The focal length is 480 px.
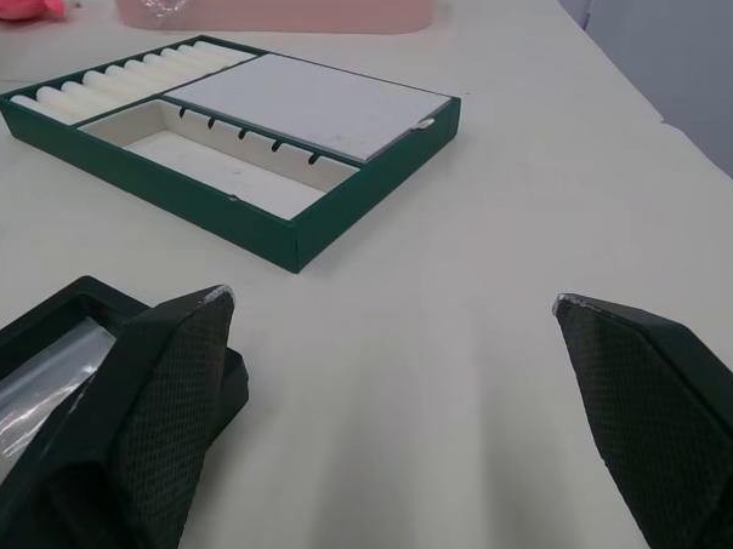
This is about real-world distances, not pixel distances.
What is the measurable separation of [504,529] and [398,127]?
0.19 m

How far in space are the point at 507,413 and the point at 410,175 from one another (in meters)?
0.14

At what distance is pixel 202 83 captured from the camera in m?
0.28

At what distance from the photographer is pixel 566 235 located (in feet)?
0.70

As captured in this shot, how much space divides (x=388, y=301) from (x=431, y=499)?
74mm

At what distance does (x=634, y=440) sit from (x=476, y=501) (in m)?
0.06

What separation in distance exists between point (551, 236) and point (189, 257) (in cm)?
15.8

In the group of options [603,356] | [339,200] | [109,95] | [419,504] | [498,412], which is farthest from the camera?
[109,95]

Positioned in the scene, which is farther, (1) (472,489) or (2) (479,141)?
(2) (479,141)

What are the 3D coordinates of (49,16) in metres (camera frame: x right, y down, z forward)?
(-0.310, -0.253, 0.446)

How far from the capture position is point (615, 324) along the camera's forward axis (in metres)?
0.08

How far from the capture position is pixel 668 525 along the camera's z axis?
69 mm

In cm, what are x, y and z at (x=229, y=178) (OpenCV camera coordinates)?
(-6.7, -4.7, 23.0)

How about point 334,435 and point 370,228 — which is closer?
point 334,435

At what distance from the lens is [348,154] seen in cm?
21.8

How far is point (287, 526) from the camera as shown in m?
0.12

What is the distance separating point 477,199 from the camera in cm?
23.6

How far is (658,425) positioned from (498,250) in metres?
0.14

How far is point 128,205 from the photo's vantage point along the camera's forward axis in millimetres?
221

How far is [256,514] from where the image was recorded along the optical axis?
118mm

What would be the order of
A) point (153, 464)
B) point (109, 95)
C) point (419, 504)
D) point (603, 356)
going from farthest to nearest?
point (109, 95)
point (419, 504)
point (603, 356)
point (153, 464)

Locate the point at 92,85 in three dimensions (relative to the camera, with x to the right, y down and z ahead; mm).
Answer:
(-170, -117, 285)

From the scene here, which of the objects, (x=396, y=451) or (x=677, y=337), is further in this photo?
(x=396, y=451)
